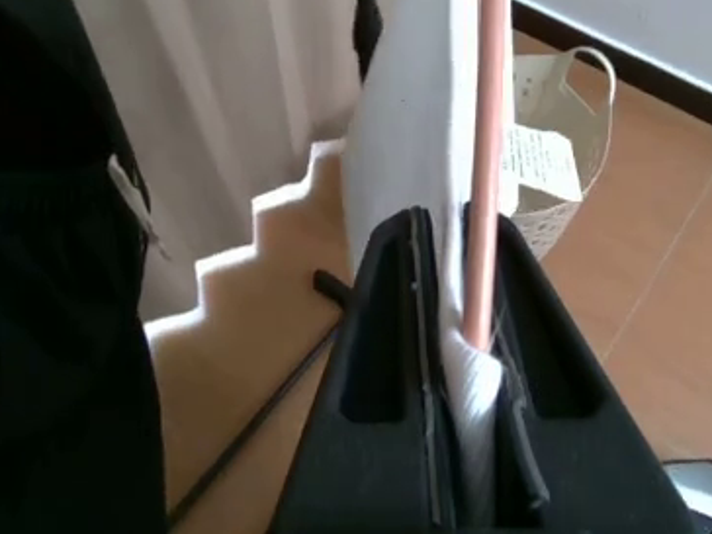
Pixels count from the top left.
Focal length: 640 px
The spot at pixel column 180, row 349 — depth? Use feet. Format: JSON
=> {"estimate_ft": 4.5}
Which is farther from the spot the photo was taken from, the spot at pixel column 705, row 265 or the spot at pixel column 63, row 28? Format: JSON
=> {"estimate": "spot at pixel column 705, row 265"}
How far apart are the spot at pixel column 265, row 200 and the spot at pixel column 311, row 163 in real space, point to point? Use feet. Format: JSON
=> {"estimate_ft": 0.5}
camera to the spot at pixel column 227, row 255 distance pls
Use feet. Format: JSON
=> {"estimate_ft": 4.8}
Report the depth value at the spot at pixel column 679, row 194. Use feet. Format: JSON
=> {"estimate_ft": 4.6}
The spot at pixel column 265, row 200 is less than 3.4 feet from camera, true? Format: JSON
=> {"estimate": false}
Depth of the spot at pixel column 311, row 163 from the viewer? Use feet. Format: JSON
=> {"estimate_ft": 5.0}
